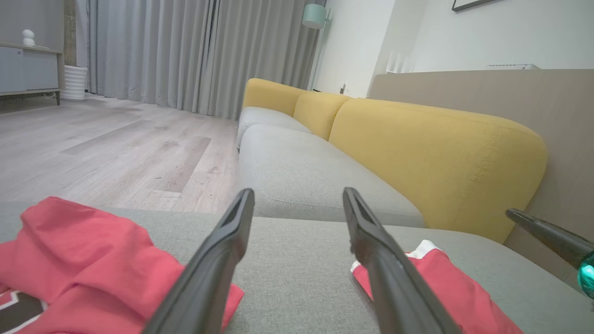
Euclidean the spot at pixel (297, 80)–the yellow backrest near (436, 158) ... 309.2 cm
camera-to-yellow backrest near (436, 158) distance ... 75.6 cm
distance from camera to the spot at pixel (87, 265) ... 16.3 cm
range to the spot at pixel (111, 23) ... 266.5 cm
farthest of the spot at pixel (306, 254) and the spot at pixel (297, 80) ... The spot at pixel (297, 80)
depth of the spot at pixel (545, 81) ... 73.2 cm
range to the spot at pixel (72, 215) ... 19.0 cm
